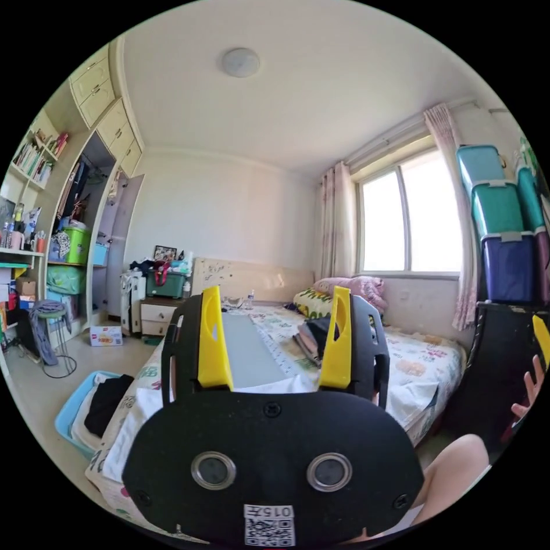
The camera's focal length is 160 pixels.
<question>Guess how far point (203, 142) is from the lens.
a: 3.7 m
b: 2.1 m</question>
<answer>b: 2.1 m</answer>
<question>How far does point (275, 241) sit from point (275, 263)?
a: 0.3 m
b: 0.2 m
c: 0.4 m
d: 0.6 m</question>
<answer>c: 0.4 m</answer>
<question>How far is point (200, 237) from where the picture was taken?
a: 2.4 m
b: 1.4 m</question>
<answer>a: 2.4 m</answer>
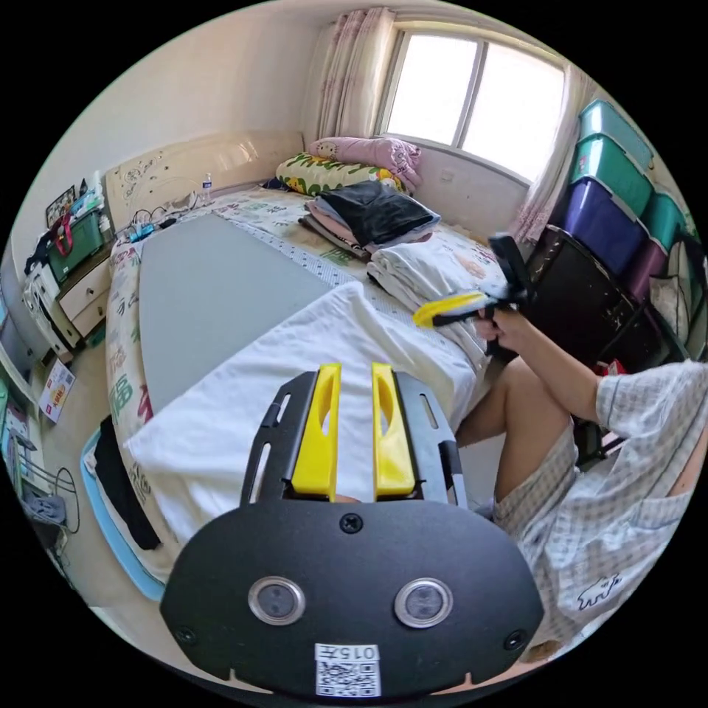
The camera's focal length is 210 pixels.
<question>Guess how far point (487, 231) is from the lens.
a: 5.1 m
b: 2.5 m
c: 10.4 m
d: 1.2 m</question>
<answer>d: 1.2 m</answer>
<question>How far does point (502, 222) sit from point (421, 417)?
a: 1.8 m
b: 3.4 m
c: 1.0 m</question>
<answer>a: 1.8 m</answer>
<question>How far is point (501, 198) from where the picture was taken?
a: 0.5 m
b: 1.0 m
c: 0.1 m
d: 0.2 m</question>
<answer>b: 1.0 m</answer>
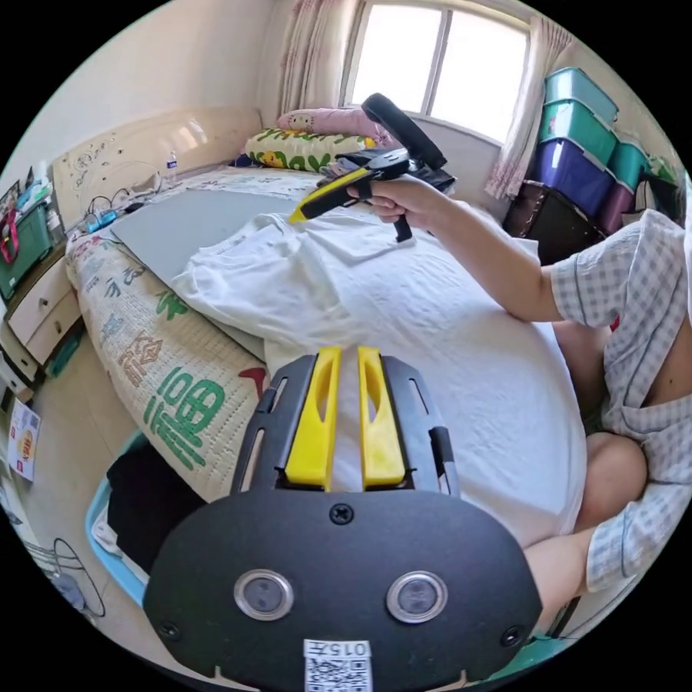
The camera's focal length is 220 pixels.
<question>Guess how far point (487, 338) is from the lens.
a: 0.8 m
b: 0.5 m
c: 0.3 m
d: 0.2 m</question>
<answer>c: 0.3 m</answer>
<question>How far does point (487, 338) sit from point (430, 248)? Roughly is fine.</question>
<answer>0.3 m</answer>
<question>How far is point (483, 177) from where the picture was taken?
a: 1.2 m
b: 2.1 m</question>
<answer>a: 1.2 m</answer>
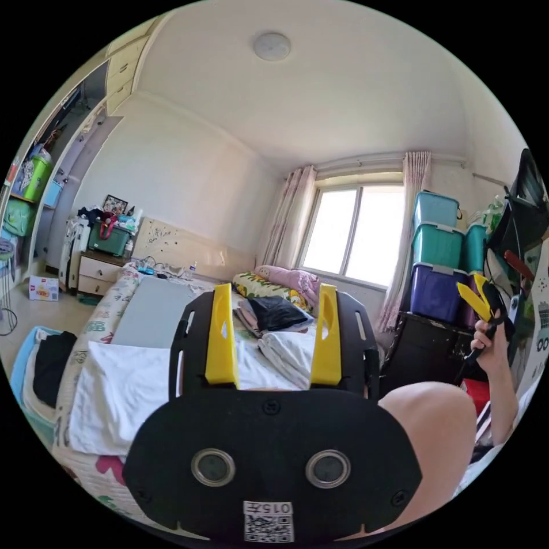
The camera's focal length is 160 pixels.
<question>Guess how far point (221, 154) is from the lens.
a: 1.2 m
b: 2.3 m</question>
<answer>b: 2.3 m</answer>
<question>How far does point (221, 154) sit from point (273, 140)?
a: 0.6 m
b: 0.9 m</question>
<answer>b: 0.9 m</answer>
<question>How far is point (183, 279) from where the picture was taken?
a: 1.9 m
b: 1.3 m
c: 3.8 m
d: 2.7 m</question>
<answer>a: 1.9 m</answer>
